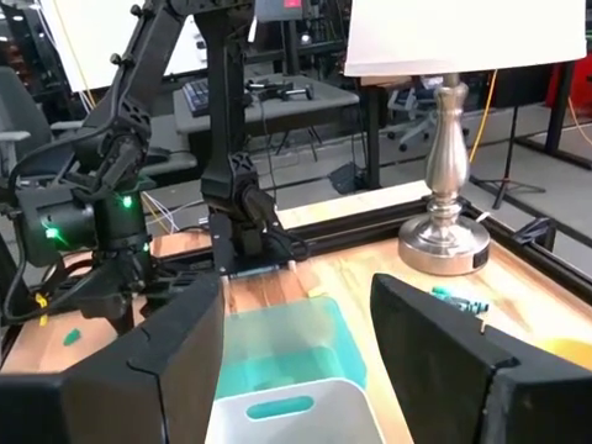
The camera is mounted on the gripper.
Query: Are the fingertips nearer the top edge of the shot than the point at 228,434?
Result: Yes.
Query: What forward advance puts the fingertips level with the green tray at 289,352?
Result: Estimated 29.2 centimetres.
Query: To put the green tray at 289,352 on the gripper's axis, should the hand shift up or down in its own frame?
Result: You'd move down.
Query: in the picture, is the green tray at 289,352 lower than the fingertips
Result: Yes.
